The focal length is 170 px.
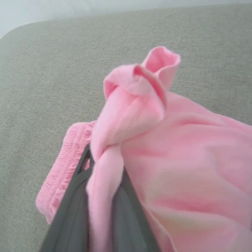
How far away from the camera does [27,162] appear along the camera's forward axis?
0.239 m

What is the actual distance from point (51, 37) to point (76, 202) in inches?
16.77

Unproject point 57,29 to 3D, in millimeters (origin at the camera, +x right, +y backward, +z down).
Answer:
(-168, -399, -238)

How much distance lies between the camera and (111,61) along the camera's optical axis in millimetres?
278

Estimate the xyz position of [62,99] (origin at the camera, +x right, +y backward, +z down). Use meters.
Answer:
(-0.102, -0.264, -0.042)

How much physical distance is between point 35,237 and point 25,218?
0.031 meters

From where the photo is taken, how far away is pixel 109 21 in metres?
0.354

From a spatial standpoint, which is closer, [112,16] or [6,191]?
[6,191]

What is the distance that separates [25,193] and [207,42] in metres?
0.331

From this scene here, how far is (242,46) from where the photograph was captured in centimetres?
23.9

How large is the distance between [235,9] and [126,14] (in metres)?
0.187

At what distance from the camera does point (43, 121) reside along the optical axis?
25.4 cm

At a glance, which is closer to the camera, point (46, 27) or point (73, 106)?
point (73, 106)

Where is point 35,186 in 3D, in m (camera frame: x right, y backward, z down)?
(-0.123, -0.221, 0.084)

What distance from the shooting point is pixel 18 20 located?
2.165 feet

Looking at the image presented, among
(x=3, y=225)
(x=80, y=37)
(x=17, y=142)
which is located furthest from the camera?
(x=80, y=37)

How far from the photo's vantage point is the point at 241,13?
0.275m

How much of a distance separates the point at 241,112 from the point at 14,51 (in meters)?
0.486

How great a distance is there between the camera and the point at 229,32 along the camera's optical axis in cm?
25.7

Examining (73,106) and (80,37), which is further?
(80,37)

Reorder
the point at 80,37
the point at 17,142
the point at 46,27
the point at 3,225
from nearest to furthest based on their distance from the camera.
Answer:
the point at 3,225, the point at 17,142, the point at 80,37, the point at 46,27

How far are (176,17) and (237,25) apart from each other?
95 millimetres

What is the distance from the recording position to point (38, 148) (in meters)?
0.240
